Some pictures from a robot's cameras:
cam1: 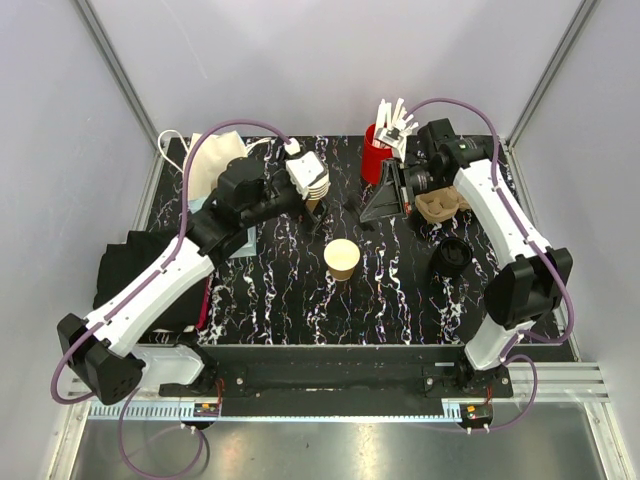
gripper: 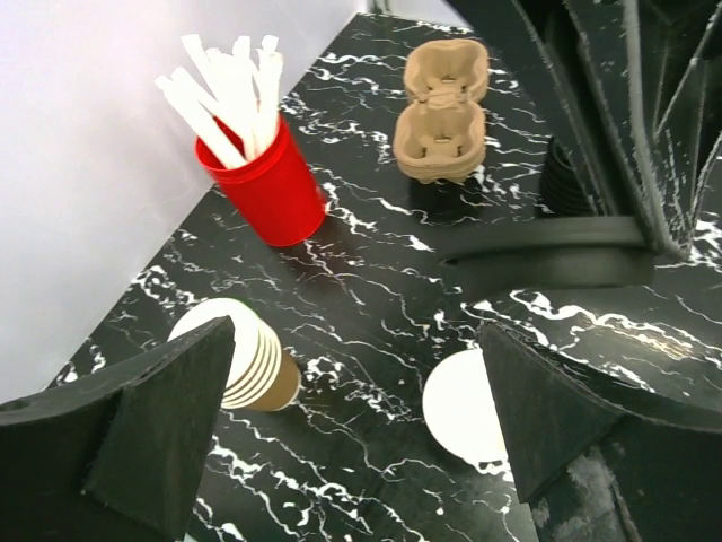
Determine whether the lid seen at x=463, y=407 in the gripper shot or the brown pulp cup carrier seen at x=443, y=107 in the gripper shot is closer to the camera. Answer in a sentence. When the lid seen at x=463, y=407 in the gripper shot and the brown pulp cup carrier seen at x=443, y=107 in the gripper shot are compared by distance to the camera, the closer is the lid.
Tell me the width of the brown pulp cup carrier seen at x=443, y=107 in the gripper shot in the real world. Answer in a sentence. Side to side, the width of the brown pulp cup carrier seen at x=443, y=107 in the gripper shot is about 3.8 inches.
